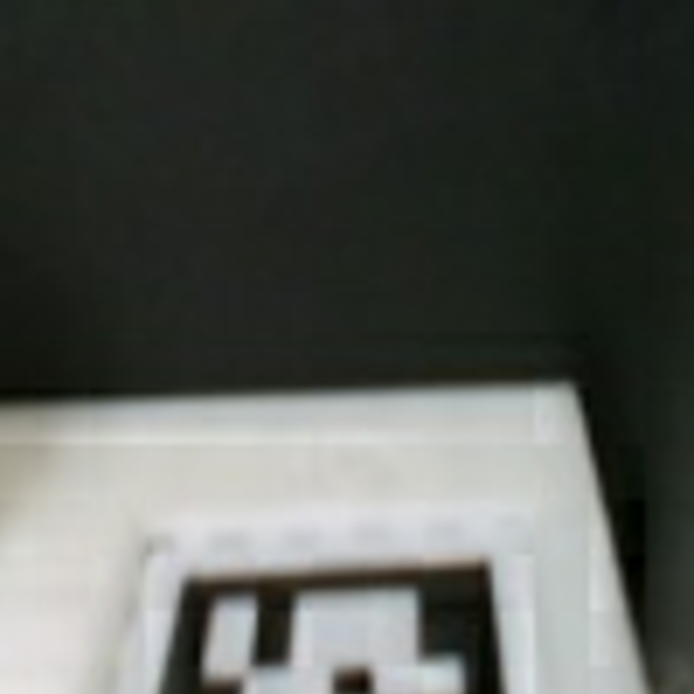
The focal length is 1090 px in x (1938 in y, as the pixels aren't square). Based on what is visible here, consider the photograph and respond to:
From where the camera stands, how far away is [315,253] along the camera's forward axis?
0.084 metres

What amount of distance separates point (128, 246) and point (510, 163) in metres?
0.029

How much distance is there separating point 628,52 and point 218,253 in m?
0.032

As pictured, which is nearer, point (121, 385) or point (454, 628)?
point (454, 628)

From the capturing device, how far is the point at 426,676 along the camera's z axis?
0.210 feet

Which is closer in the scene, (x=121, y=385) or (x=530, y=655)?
(x=530, y=655)

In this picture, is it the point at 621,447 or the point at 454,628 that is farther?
the point at 621,447

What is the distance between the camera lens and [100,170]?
0.274 feet

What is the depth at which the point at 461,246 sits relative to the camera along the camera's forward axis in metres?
0.084

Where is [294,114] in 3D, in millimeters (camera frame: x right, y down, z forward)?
(-4, -10, 82)

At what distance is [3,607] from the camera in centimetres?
7.1

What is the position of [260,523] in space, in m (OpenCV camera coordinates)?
(-0.006, 0.007, 0.075)

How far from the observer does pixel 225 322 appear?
86mm

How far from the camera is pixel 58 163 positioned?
0.084 meters

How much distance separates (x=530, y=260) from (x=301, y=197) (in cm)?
1.8

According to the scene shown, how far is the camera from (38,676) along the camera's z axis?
2.61 inches

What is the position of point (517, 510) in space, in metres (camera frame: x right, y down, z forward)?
(0.012, 0.006, 0.074)

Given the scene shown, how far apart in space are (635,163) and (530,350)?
0.038ft

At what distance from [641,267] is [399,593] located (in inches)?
1.08

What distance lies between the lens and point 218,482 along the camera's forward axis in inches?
3.08

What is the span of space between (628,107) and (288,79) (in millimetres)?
26
